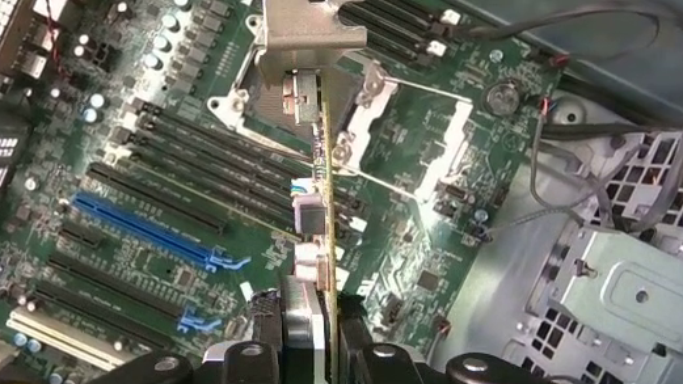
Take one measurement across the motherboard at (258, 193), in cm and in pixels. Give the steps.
True span ~ 29.5 cm
Edges: (27, 87), (460, 286)
Span in the image = sqrt((460 - 27)**2 + (286 - 87)**2) = 477 px
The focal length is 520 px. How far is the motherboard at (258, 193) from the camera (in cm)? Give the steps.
Depth = focal length * true span / span in the image = 520 * 29.5 / 477 = 32.2 cm
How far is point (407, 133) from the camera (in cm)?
32.3
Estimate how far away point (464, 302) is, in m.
0.34
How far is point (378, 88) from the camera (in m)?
0.31
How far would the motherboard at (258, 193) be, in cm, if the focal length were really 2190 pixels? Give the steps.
Depth = focal length * true span / span in the image = 2190 * 29.5 / 477 = 135.4 cm
